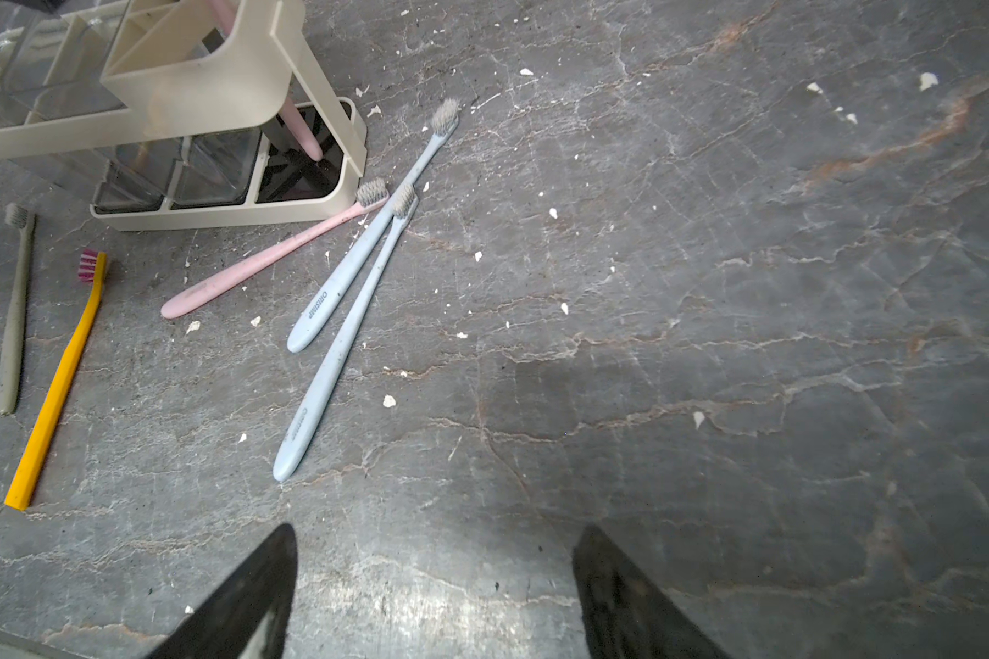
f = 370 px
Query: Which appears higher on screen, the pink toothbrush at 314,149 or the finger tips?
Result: the pink toothbrush at 314,149
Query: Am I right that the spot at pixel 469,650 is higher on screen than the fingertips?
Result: no
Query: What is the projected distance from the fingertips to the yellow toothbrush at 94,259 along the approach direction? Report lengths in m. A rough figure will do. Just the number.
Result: 0.22
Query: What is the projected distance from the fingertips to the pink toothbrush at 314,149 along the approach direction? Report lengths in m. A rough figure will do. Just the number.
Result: 0.20
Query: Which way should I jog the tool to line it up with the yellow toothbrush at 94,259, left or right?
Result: left
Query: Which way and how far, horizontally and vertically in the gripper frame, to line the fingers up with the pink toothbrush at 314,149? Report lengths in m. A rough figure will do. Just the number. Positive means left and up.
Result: [0.09, 0.08]
